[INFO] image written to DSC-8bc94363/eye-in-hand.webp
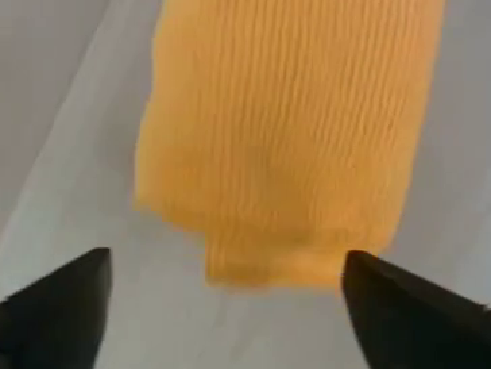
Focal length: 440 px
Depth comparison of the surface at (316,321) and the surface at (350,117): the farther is the surface at (316,321).
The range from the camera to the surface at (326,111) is 10.6 cm.
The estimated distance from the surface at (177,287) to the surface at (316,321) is 4.8 cm.
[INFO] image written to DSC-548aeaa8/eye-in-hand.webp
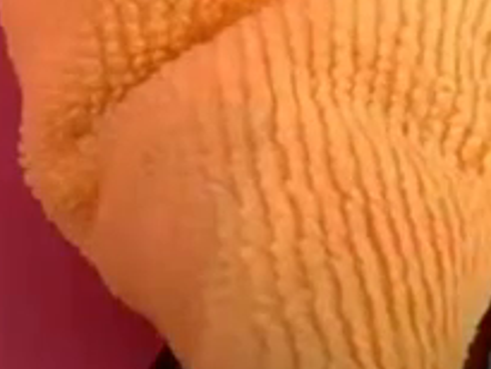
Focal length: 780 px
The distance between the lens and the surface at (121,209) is 7.2 cm.
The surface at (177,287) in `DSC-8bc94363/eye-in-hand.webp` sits 13.9 cm from the camera.
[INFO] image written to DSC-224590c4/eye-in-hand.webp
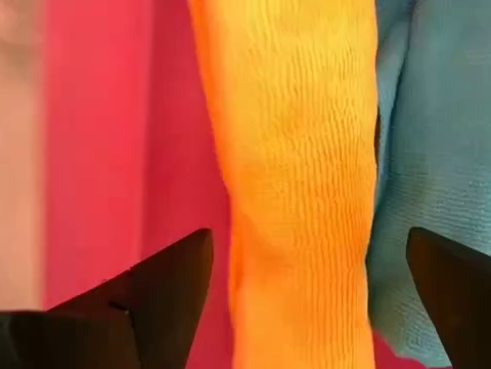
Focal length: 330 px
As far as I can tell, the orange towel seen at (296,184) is 9.5 cm from the camera.
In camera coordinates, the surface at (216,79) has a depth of 9.5 cm.
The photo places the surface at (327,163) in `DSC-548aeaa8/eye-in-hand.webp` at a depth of 6.5 cm.
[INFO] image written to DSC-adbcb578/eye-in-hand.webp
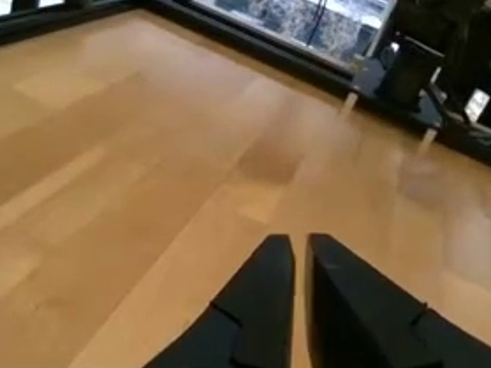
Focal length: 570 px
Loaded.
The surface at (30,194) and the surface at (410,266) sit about 27.6 cm from each other.
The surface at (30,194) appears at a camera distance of 33.9 cm.
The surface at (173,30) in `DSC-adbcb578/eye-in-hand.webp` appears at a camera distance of 72.6 cm.
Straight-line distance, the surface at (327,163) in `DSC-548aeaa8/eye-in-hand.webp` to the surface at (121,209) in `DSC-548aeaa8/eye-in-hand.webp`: 2.0 cm.
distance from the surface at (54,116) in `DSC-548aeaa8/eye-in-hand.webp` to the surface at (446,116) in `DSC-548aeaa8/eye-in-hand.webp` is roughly 3.7 cm
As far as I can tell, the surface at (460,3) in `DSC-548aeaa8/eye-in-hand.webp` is 6.9 cm from the camera.
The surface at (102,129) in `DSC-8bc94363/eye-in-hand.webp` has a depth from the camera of 12.7 cm.
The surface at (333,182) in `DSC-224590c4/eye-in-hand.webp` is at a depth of 9.3 cm.
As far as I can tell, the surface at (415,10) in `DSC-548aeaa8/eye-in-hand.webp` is 6.8 cm from the camera.
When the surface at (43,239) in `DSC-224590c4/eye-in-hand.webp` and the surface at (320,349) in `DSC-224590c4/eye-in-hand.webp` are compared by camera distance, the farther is the surface at (43,239) in `DSC-224590c4/eye-in-hand.webp`.
